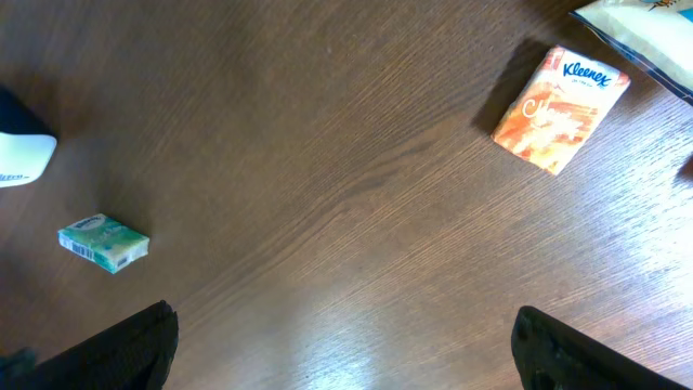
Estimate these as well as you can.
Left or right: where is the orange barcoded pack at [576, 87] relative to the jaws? right
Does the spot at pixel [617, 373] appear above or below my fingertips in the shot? Below.
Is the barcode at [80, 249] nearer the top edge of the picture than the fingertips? Yes.
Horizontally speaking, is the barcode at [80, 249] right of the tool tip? No.
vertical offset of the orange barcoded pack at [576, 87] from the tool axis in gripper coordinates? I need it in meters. up by 0.040
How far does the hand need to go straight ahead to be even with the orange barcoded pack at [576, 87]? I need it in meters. 0.170
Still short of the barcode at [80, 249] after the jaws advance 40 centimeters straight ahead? No.
